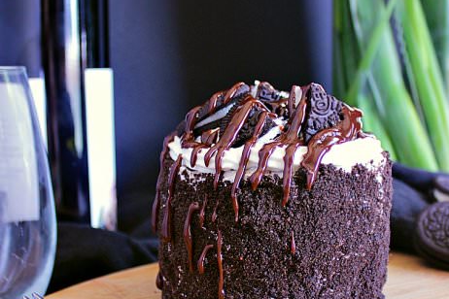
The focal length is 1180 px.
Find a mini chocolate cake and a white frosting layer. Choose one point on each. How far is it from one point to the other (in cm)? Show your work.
Mini chocolate cake: pixel (273, 212), depth: about 54.3 cm
White frosting layer: pixel (276, 160), depth: about 53.5 cm
Offset across the image: about 2.4 cm
Depth offset = 54.3 - 53.5 = 0.8 cm
Total distance = sqrt(offset across the image^2 + depth offset^2) = sqrt(2.4^2 + 0.8^2) = 2.5 cm
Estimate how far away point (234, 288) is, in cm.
55.6
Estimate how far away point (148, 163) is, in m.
0.83
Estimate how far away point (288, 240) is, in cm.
54.6
